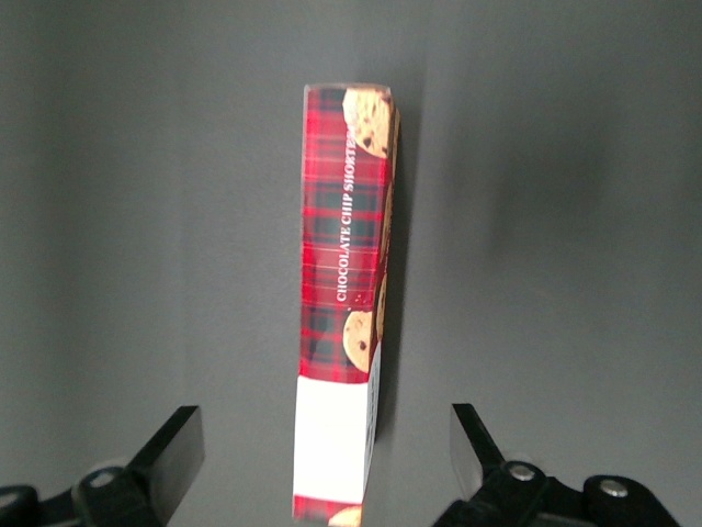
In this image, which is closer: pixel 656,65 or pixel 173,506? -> pixel 173,506
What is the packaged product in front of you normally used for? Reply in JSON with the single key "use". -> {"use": "eating as a snack"}
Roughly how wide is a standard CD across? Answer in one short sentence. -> A standard CD is about 12 centimetres across.
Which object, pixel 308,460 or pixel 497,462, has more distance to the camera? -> pixel 308,460
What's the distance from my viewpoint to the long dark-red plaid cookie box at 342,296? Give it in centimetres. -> 21.8 cm
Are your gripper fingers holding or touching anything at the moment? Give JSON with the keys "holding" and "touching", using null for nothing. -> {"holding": null, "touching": null}
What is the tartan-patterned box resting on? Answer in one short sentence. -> It is resting on a plain grey surface.
